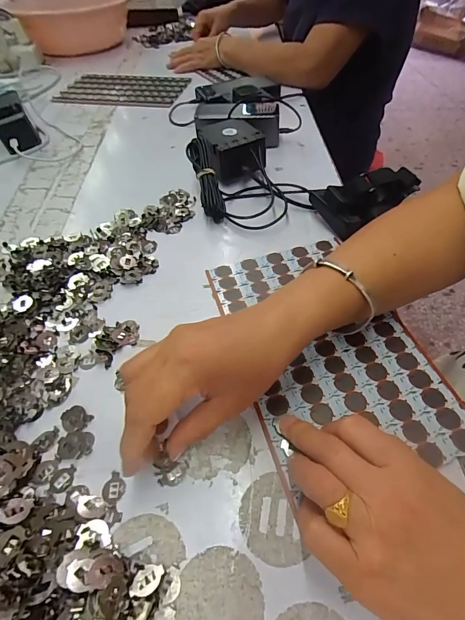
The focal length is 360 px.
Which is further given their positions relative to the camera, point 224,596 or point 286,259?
point 286,259

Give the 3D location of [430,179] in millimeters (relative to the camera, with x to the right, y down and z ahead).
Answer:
(1054, -695, 1818)

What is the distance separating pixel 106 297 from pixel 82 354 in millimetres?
69

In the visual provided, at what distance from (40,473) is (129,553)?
0.089 meters

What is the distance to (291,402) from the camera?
287 mm

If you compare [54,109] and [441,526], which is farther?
[54,109]

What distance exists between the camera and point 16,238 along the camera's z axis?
1.499ft

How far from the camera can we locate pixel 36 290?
375 mm

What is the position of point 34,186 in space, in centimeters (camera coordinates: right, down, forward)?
(-28.4, -17.9, 53.3)

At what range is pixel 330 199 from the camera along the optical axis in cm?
38.6

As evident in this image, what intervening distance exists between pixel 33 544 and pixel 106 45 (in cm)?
120.7

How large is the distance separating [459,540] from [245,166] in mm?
433

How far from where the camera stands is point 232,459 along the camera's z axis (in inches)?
10.46

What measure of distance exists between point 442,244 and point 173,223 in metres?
0.302

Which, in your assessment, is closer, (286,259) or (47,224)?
(286,259)

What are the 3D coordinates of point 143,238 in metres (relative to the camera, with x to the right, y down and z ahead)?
(-0.105, -0.087, 0.438)

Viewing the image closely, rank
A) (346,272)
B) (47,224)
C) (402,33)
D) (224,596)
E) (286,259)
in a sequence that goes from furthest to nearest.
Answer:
(402,33)
(47,224)
(286,259)
(346,272)
(224,596)

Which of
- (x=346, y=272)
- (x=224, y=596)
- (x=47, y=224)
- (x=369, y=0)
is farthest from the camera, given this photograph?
(x=369, y=0)

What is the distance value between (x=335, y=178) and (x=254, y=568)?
1.552 ft

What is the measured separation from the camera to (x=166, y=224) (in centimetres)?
45.0

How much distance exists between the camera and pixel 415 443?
26.0cm

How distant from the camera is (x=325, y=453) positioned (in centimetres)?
22.2

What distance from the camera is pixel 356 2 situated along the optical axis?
0.601m
